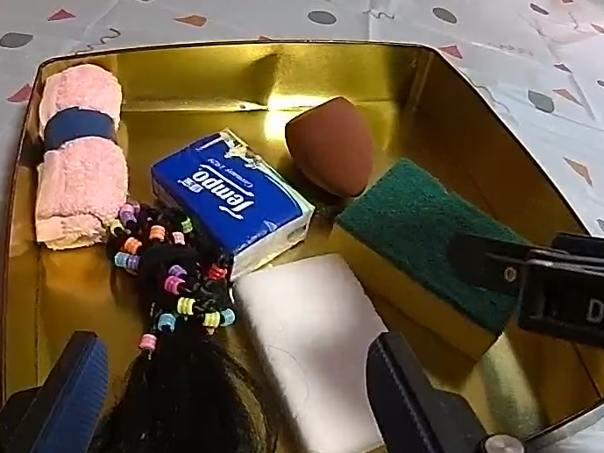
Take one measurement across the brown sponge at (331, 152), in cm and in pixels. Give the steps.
Actual size ≈ 4.5 cm
Edges: (299, 169), (369, 134)
Size in the image = √((369 − 299)² + (169 − 134)²) = 78 px
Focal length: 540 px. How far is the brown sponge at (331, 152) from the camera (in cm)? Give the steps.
Distance = focal length × actual size / size in the image = 540 × 4.5 / 78 = 31.2 cm
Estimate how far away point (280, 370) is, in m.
0.213
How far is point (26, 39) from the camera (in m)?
0.427
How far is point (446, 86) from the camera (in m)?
0.350
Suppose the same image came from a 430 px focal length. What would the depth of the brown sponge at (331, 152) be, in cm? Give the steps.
Distance = focal length × actual size / size in the image = 430 × 4.5 / 78 = 24.8 cm
